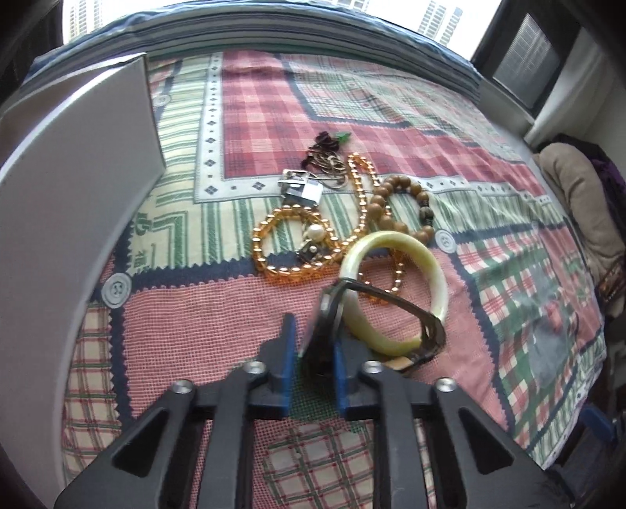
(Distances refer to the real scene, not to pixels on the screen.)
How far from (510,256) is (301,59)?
0.437 m

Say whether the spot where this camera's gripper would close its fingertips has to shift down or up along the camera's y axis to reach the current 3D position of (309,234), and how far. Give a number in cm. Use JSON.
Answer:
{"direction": "up", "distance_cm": 5.1}

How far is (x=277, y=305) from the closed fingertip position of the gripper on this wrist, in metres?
0.020

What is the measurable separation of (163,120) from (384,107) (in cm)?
27.2

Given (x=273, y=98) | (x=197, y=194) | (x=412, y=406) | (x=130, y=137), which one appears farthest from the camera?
(x=273, y=98)

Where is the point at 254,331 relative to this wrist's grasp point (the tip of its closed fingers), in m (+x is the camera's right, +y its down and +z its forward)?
(-0.030, 0.003, -0.008)

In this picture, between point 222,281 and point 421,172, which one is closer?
point 222,281

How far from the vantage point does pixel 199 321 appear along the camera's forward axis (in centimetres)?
11.8

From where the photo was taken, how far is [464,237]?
0.192m

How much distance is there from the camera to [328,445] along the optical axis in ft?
0.326

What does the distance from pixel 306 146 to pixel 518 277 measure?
0.257 meters

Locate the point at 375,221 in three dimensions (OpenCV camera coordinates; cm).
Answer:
(4.5, -2.7, 16.4)

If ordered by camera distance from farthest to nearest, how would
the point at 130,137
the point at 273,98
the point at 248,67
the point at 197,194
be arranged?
1. the point at 248,67
2. the point at 273,98
3. the point at 197,194
4. the point at 130,137

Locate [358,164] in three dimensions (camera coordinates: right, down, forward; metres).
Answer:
(0.042, -0.085, 0.202)

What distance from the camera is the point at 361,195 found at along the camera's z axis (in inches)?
7.02

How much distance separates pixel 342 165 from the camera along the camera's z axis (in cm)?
19.3

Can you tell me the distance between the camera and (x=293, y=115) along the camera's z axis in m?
0.228

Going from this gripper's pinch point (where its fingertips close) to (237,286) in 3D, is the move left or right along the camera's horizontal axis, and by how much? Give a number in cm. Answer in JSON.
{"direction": "left", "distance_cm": 4.1}

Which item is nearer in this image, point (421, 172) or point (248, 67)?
point (421, 172)

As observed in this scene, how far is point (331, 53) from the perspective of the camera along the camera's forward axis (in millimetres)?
355

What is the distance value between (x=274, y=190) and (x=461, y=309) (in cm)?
16.6

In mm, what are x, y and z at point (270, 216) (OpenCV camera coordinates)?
(-26, -28, 153)

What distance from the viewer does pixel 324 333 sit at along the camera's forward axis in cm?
10.0

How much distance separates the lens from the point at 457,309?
0.153 metres

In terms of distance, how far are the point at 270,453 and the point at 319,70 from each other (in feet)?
1.484

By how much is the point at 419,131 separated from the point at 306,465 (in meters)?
0.347

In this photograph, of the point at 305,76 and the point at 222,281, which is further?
the point at 305,76
